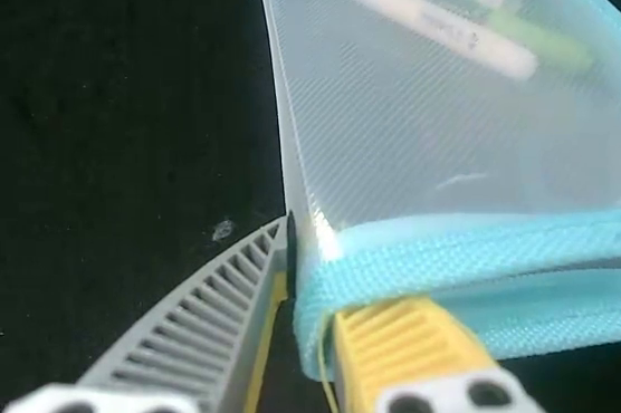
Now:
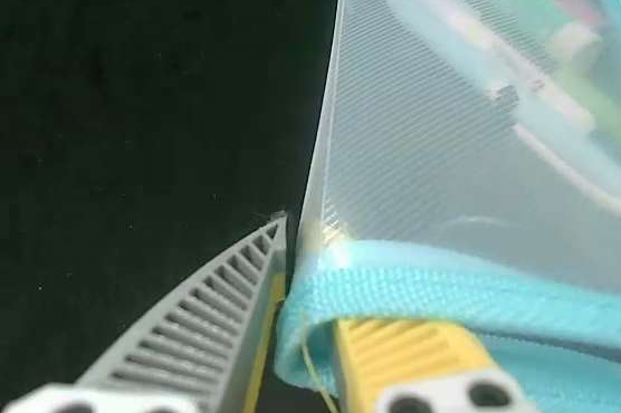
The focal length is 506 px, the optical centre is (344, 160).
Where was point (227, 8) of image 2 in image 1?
[143, 30]
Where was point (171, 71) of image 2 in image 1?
[97, 101]
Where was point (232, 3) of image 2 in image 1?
[148, 24]
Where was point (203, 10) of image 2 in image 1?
[120, 36]
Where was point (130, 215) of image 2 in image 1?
[78, 249]
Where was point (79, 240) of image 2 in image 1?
[33, 281]
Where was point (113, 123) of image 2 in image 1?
[48, 160]
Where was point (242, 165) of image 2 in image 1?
[182, 182]
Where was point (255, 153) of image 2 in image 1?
[192, 168]
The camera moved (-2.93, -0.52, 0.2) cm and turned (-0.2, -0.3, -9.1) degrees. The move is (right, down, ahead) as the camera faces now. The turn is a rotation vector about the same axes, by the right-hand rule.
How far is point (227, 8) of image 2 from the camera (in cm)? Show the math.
Match in image 1: (143, 30)
Lens distortion: small
Corrected for the turn = (143, 30) rotated by (0.2, 0.3, 9.1) degrees = (169, -2)
Parallax in x = 169 - 227 = -58 px
Pixels from centre = 169 - 344 = -175 px
Depth = (focal length · move right - pixels from centre · move ahead) / parallax = (506 · (-2.93) - (-175) · 0.2) / (-58) = (-1482.58 - (-35)) / (-58) = -1447.58 / (-58) = 25.0 cm
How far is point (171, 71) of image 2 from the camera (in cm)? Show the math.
Match in image 1: (97, 101)
Lens distortion: small
Corrected for the turn = (97, 101) rotated by (0.2, 0.3, 9.1) degrees = (113, 61)
Parallax in x = 113 - 171 = -58 px
Pixels from centre = 113 - 344 = -231 px
Depth = (focal length · move right - pixels from centre · move ahead) / parallax = (506 · (-2.93) - (-231) · 0.2) / (-58) = (-1482.58 - (-46.2)) / (-58) = -1436.38 / (-58) = 24.8 cm
